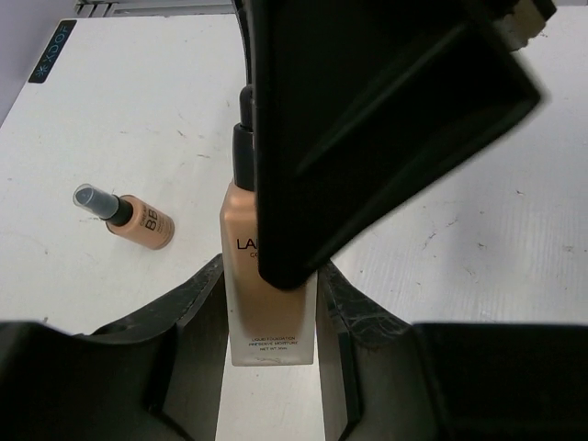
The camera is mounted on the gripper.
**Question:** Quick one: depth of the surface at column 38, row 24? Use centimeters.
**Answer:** 52.2 cm

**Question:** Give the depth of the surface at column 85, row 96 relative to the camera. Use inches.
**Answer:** 17.9 in

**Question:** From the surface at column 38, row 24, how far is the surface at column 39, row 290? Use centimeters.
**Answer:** 40.6 cm

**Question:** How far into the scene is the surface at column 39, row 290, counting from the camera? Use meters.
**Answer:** 0.372 m

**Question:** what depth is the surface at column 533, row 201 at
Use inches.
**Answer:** 10.5 in

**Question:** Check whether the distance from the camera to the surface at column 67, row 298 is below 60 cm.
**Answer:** yes

